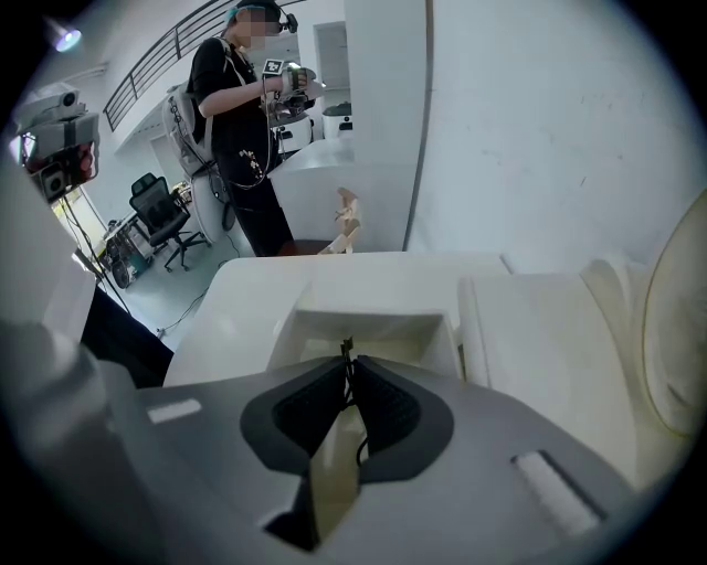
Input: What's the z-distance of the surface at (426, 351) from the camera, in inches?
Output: 5.0
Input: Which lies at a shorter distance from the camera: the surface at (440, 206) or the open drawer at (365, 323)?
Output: open drawer at (365, 323)
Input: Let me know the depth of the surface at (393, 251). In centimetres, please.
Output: 90.8
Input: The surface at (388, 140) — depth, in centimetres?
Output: 49.4
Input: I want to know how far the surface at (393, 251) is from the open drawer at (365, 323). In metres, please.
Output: 0.839
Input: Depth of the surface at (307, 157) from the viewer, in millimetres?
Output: 723
